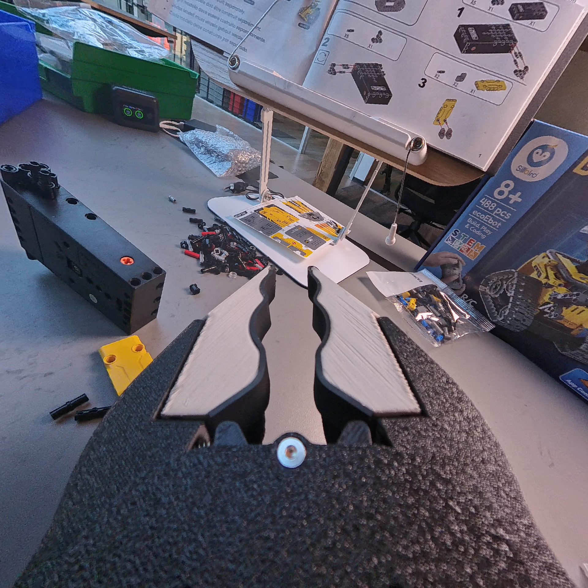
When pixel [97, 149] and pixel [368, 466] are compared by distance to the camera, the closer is pixel [368, 466].
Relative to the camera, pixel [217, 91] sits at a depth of four hundred forty-seven centimetres.
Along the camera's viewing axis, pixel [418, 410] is six centimetres out.
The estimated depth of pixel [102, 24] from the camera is fifty-one centimetres.
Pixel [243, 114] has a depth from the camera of four hundred thirty-nine centimetres.
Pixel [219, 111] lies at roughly four hundred twenty-nine centimetres from the camera.
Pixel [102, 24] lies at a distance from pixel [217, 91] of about five hundred thirteen centimetres.
